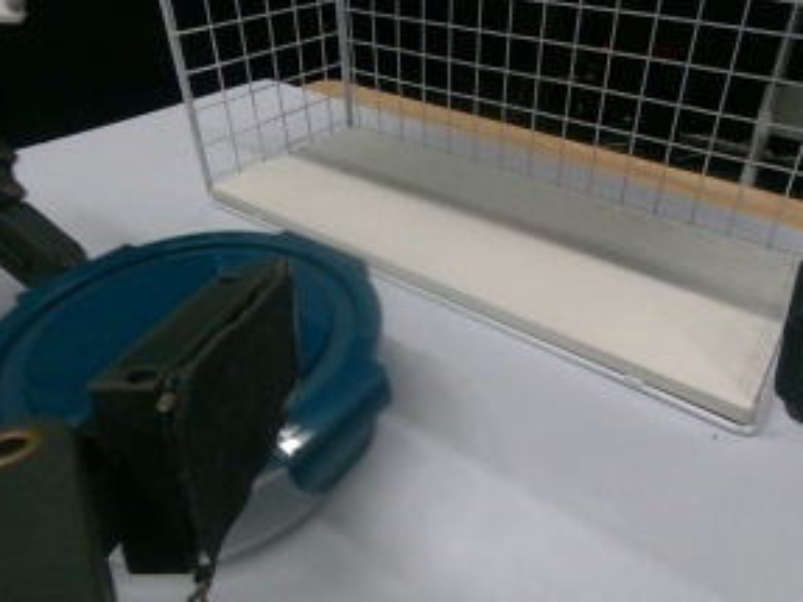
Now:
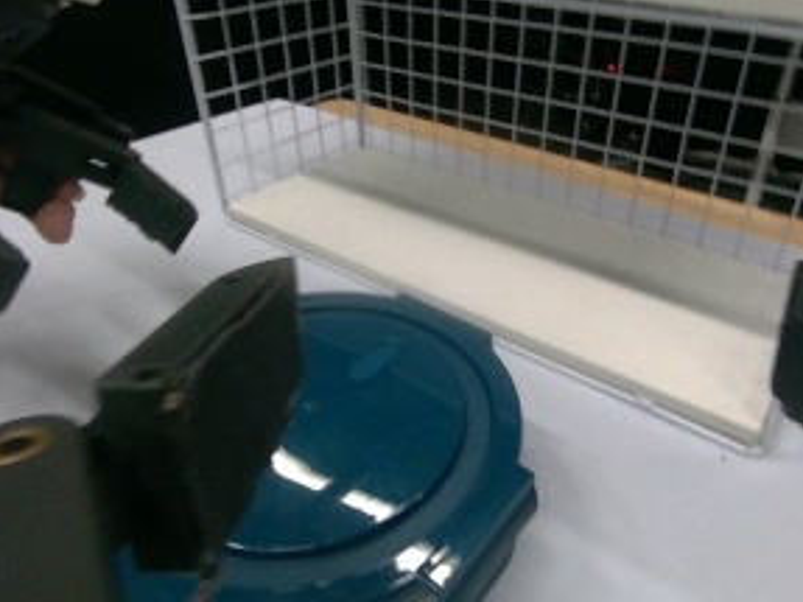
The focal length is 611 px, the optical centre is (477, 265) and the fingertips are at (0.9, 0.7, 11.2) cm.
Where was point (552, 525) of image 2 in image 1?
[529, 498]
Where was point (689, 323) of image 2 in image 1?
[679, 301]
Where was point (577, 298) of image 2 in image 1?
[566, 276]
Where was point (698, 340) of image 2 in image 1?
[688, 318]
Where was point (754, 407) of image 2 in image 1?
[745, 386]
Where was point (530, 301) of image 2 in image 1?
[518, 279]
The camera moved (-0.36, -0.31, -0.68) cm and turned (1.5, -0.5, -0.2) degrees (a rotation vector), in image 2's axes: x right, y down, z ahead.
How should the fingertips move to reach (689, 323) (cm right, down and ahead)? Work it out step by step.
Same point in image 1: (679, 301)
Lens distortion: small
Corrected for the turn = (679, 301) rotated by (-1.5, 0.5, 0.2) degrees = (685, 318)
Disparity in y = 318 − 323 = -5 px, too small to triangulate
Estimated depth ≈ 35.3 cm
Right of the camera = (x − centre x) × depth / focal length = (689 − 477) × 35.3 / 611 = 12.2 cm
Down from the camera = (y − centre y) × depth / focal length = (323 − 265) × 35.3 / 611 = 3.4 cm
Offset = (right, down, depth) − fingertips = (12.2, 3.4, 35.3) − (0.9, 0.7, 11.2) = (11.3, 2.7, 24.1) cm
Would closing now pinch that exact spot? no
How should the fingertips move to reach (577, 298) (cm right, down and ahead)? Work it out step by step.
Same point in image 1: (566, 276)
Lens distortion: small
Corrected for the turn = (566, 276) rotated by (-1.5, 0.5, 0.2) degrees = (571, 292)
Disparity in x = 571 − 577 = -6 px, too small to triangulate
Estimated depth ≈ 37.2 cm
Right of the camera = (x − centre x) × depth / focal length = (577 − 477) × 37.2 / 611 = 6.1 cm
Down from the camera = (y − centre y) × depth / focal length = (298 − 265) × 37.2 / 611 = 2.0 cm
Offset = (right, down, depth) − fingertips = (6.1, 2.0, 37.2) − (0.9, 0.7, 11.2) = (5.2, 1.3, 26.0) cm
Would closing now pinch that exact spot? no
